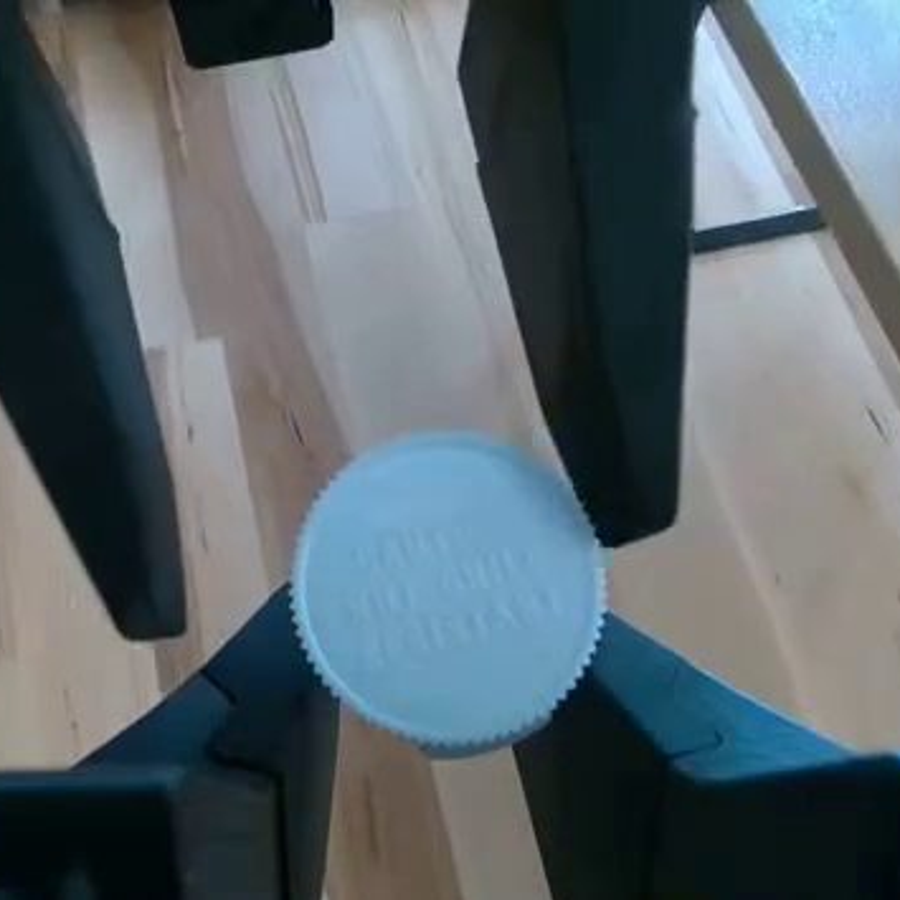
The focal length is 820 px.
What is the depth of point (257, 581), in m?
0.302
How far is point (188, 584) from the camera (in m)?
0.301
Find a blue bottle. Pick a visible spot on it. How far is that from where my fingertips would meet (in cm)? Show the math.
Where the fingertips would meet: pixel (425, 596), depth ~ 10.9 cm
Blue bottle: pixel (450, 591), depth ~ 7.0 cm
Ahead = object depth - fingertip depth = 7.0 - 10.9 = -3.9 cm
Right of the fingertips ~ -0.2 cm
Down from the fingertips ~ -0.7 cm
Distance = sqrt(ahead**2 + right**2 + down**2) = sqrt((-3.9)**2 + (-0.2)**2 + (-0.7)**2) = 4.0 cm
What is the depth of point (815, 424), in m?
0.329
